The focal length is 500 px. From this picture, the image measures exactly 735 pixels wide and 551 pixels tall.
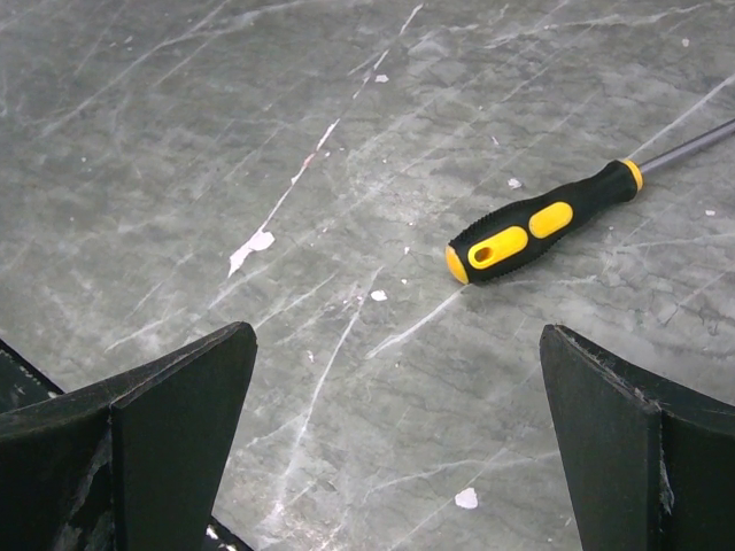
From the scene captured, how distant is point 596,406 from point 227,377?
9.1cm

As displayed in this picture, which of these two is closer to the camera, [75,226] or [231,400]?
[231,400]

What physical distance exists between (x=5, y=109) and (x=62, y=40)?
0.222 ft

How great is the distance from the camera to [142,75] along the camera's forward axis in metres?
0.366

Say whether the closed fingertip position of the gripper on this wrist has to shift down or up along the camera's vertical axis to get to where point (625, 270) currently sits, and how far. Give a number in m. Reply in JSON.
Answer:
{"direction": "up", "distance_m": 0.021}

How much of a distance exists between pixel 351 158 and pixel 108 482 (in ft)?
0.778

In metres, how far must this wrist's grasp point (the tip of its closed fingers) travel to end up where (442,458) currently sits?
0.106

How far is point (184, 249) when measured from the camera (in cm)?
30.6

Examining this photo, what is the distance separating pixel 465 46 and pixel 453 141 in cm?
6.9

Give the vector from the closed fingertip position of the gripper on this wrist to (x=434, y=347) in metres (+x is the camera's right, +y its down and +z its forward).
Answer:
(0.024, 0.018, 0.097)

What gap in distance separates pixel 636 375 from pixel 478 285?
0.511ft

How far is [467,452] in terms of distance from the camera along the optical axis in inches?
8.87

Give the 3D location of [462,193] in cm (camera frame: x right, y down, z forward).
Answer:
(5.2, -4.5, 26.9)

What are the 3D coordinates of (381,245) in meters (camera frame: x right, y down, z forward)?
(0.008, -0.017, 0.272)

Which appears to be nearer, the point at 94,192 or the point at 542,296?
the point at 542,296

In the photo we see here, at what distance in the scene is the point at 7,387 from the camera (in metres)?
0.304

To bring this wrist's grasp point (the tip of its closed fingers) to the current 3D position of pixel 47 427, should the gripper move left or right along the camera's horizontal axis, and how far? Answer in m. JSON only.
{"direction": "left", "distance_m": 0.055}

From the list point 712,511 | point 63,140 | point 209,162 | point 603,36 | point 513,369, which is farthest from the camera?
point 63,140

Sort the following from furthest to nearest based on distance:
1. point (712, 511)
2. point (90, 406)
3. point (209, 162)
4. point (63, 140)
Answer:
point (63, 140) > point (209, 162) > point (90, 406) > point (712, 511)

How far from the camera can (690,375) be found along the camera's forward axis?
20.9cm

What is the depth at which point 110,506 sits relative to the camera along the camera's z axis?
0.280 feet

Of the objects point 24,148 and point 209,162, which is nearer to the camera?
point 209,162

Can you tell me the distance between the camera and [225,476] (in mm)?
253

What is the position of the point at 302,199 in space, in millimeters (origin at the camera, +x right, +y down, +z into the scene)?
(-37, -45, 296)

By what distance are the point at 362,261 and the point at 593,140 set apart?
0.465ft

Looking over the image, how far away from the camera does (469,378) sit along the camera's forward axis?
9.29 inches

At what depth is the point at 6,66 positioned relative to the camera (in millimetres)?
409
